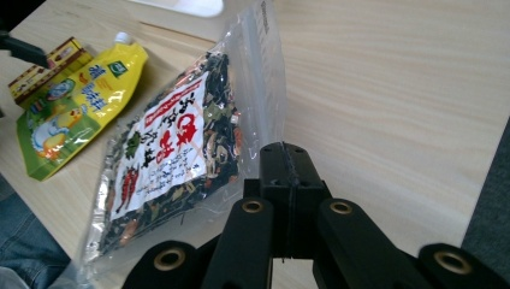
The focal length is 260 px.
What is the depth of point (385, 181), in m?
0.21
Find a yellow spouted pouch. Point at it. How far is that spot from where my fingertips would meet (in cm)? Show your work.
Where the fingertips would meet: at (275, 159), depth ≈ 11.2 cm
Yellow spouted pouch: at (86, 100), depth ≈ 32.9 cm
Ahead = object depth − fingertip depth = 32.9 − 11.2 = 21.7 cm
Right of the fingertips ≈ -22.3 cm
Down from the fingertips ≈ -6.2 cm
Distance = √(ahead² + right² + down²) = √(21.7² + (-22.3)² + (-6.2)²) = 31.7 cm
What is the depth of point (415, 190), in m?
0.20
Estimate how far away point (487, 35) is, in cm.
24.7
